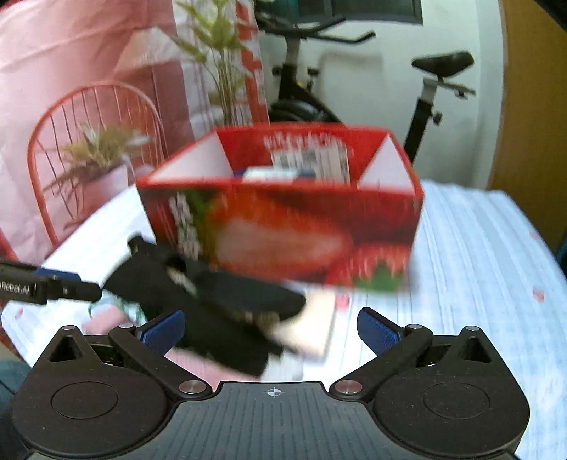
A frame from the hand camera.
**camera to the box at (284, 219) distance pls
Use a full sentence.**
From the look of it, the box at (284, 219) is 0.249 meters from the camera.

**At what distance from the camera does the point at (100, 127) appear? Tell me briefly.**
The depth of the point at (100, 127) is 0.519 meters.

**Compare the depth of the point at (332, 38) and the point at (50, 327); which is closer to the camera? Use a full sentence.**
Of the point at (332, 38) and the point at (50, 327), the lower depth value goes to the point at (50, 327).

